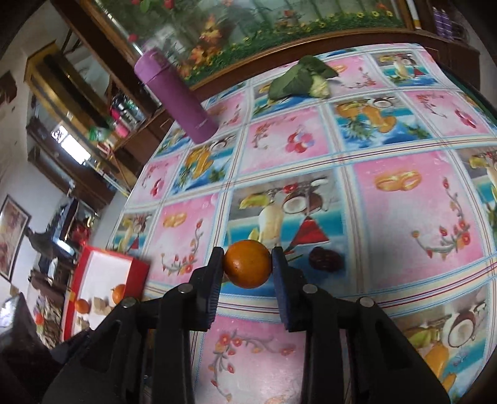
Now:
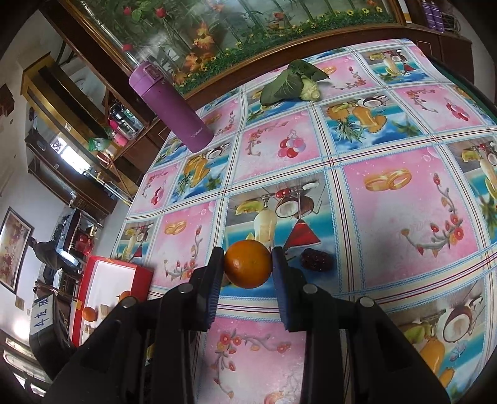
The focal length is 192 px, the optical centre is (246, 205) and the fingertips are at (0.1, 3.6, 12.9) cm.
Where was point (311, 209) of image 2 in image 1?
[319, 206]
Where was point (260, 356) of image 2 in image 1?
[262, 359]
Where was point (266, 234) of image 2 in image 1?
[272, 230]
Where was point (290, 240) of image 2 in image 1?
[297, 237]
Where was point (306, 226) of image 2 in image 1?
[315, 223]
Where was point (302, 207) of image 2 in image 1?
[310, 204]
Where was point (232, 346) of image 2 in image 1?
[232, 347]
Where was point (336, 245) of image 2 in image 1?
[345, 244]
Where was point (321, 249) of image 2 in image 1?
[330, 248]
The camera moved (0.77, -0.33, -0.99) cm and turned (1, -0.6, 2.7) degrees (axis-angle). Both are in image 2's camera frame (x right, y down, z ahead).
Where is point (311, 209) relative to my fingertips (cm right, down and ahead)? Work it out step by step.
Match in image 1: (319, 206)
Lens distortion: too large to triangulate
Depth ~ 18.3 cm
Right of the camera ~ 6.4 cm
Down from the camera ~ 0.4 cm
From the fingertips = (right, down, depth) - fingertips = (6.4, 0.4, 18.3) - (0.1, 3.6, 12.9) = (6.3, -3.2, 5.4) cm
Between the fingers? no
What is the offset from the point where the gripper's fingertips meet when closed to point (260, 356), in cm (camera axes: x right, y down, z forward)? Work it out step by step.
Match in image 1: (262, 359)
Lens distortion: too large to triangulate
Depth ~ 12.5 cm
Right of the camera ~ 1.2 cm
Down from the camera ~ 12.9 cm
From the fingertips = (right, down, depth) - fingertips = (1.2, 12.9, 12.5) - (0.1, 3.6, 12.9) = (1.1, 9.3, -0.4) cm
Between the fingers? no
